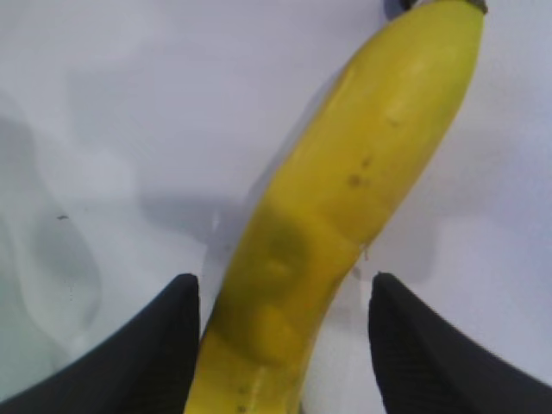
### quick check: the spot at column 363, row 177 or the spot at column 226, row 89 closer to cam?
spot at column 363, row 177

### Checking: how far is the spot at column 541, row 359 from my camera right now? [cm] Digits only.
12.9

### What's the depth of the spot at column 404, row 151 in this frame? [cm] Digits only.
10.3

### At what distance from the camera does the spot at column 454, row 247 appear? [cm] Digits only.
13.2

